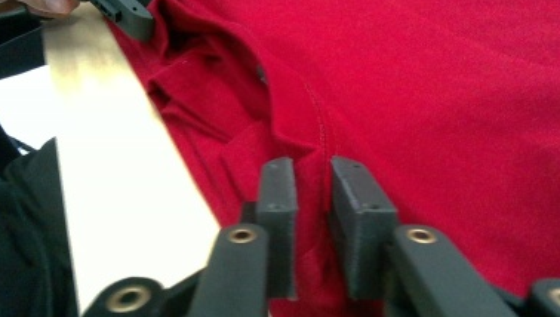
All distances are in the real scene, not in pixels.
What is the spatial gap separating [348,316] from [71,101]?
0.219 m

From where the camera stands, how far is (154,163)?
0.170 meters

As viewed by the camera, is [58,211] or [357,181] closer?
[357,181]

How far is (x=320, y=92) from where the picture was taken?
0.578 feet

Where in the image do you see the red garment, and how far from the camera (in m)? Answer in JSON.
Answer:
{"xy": [449, 99], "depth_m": 0.158}

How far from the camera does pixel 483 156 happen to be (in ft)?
0.428

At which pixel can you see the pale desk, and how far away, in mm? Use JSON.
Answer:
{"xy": [131, 194], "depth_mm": 159}

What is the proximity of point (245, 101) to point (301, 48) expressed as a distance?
0.054m

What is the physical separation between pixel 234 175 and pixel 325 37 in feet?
0.373

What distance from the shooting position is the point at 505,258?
96 mm

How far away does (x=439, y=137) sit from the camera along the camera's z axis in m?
0.143

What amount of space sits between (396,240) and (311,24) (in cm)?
17.7

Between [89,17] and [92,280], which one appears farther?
[89,17]

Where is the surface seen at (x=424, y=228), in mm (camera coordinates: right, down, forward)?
(33, 16, 73)

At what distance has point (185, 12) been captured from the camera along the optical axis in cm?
19.8

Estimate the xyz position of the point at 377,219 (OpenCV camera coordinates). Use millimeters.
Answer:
(23, 15, 76)

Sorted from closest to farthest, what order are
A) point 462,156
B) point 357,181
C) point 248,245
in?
point 248,245 → point 357,181 → point 462,156

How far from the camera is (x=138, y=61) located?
22.7 cm

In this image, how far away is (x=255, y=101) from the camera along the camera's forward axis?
0.569 feet
